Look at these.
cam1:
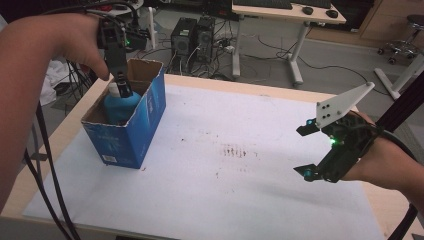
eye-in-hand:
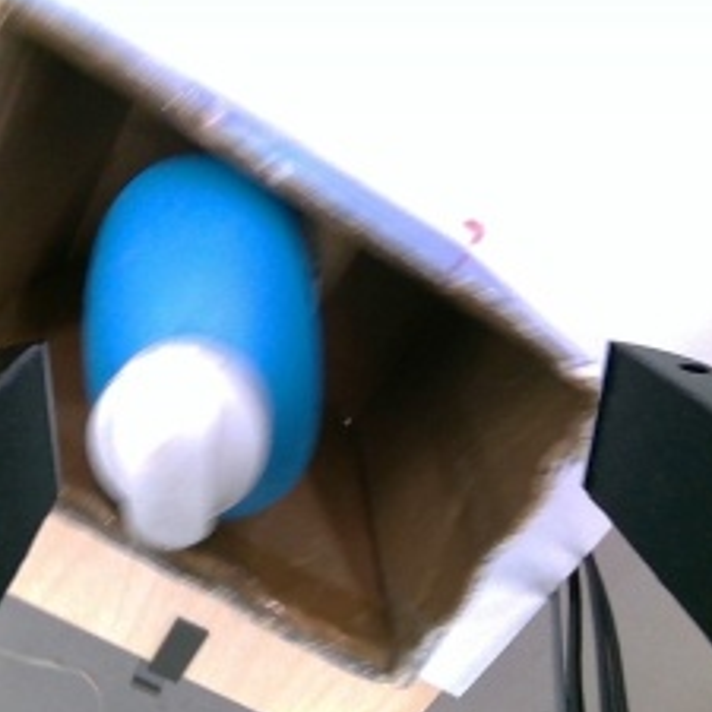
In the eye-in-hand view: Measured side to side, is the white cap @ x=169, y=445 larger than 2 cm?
yes
